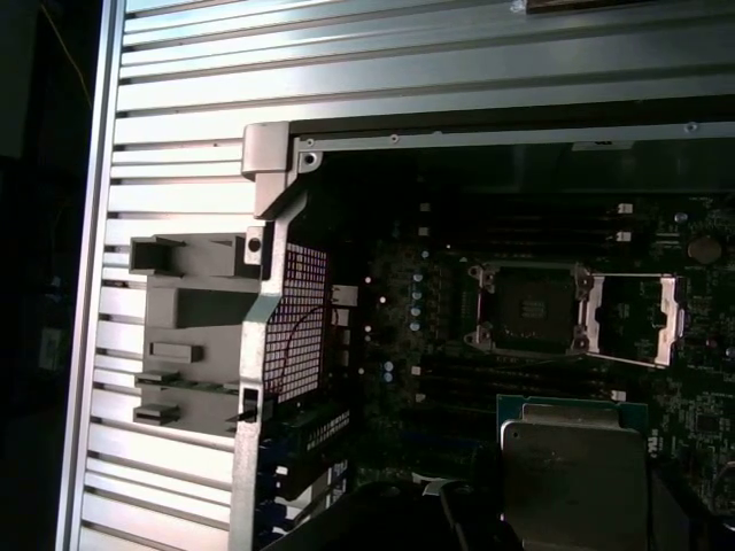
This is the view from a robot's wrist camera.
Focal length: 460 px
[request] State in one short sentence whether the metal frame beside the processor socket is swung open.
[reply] Yes, the metal frame beside the socket is swung open.
[request] Looking from the camera, how much further away is pixel x=689, y=339 than the cpu @ x=571, y=464?
[reply] That's about 13 cm.
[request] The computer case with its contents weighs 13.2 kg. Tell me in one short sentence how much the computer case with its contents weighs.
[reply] The computer case with its contents weighs 13.2 kg.
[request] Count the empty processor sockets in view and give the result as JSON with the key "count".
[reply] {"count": 1}
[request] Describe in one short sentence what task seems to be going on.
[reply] A processor is apparently being installed in or removed from a computer's motherboard.
